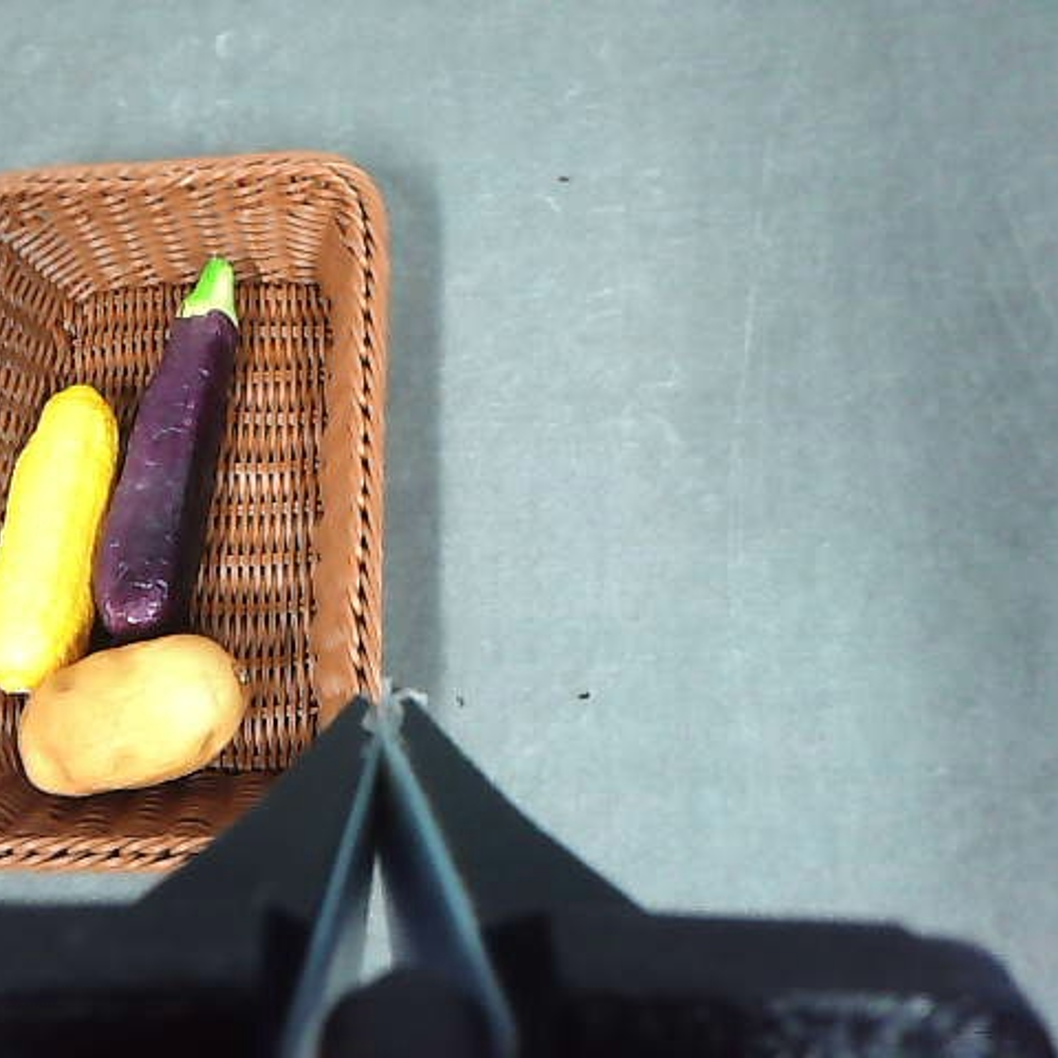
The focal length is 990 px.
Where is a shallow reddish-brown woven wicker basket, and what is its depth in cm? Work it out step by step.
Location: (358, 422)
Edges: (130, 869), (142, 164)
Apparent size = sqrt((142 - 130)^2 + (869 - 164)^2) = 705 px
Real size ≈ 28.9 cm
Distance = focal length * real size / apparent size = 990 * 28.9 / 705 = 40.6 cm
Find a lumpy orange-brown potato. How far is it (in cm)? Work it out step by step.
Location: (128, 710)
Edges: (18, 740), (243, 693)
Apparent size = sqrt((243 - 18)^2 + (740 - 693)^2) = 230 px
Real size ≈ 8.6 cm
Distance = focal length * real size / apparent size = 990 * 8.6 / 230 = 37.0 cm
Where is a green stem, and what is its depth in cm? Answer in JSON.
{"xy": [212, 289], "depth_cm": 43.3}
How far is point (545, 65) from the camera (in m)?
0.499
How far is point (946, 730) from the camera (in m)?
0.416
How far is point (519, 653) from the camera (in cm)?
43.8
